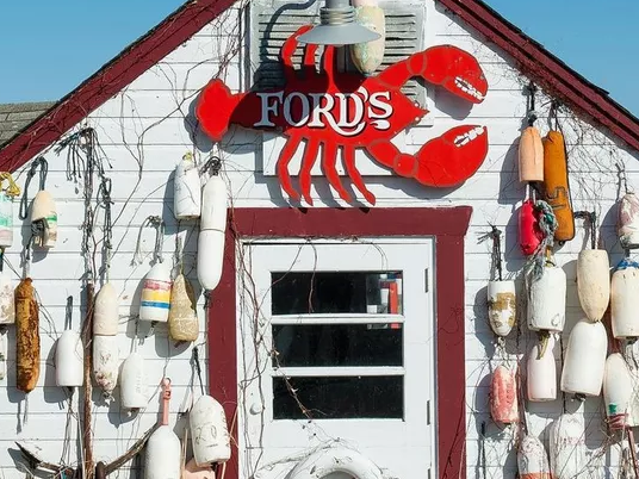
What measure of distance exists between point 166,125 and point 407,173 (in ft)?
5.31

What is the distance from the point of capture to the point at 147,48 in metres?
7.82

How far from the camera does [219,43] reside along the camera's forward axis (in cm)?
788

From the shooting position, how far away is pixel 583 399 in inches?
310

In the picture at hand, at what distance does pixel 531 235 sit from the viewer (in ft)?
25.4

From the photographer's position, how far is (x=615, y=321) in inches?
304

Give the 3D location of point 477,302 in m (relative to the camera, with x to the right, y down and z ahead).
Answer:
(1.04, 0.41, 7.92)

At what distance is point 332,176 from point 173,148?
42.0 inches

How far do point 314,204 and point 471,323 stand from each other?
1304mm

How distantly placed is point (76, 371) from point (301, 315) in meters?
1.50

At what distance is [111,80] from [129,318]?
1.57 m

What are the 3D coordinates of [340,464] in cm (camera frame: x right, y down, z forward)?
(14, 146, 779)

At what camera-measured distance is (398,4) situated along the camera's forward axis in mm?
7819

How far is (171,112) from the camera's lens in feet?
25.9

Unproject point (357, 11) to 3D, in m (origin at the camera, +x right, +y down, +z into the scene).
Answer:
(0.24, -1.46, 7.64)

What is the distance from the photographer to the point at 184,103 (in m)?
7.89

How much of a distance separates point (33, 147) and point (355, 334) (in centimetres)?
245

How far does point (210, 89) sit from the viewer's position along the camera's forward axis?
783 centimetres
